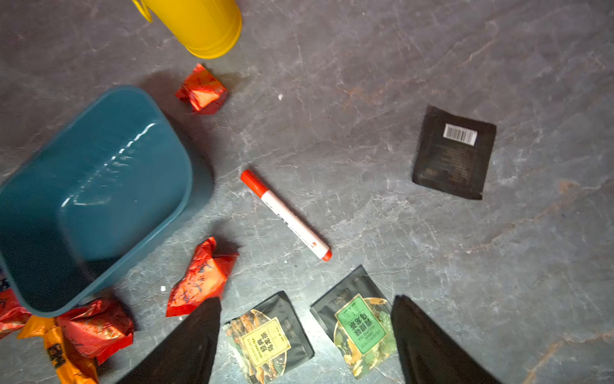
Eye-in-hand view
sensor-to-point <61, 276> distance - 273 mm
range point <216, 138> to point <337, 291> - 243 mm
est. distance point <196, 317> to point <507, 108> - 358 mm
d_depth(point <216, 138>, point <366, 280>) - 39 mm
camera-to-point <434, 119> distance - 261 mm
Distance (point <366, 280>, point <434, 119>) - 198 mm
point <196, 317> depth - 79 mm
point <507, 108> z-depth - 255 mm
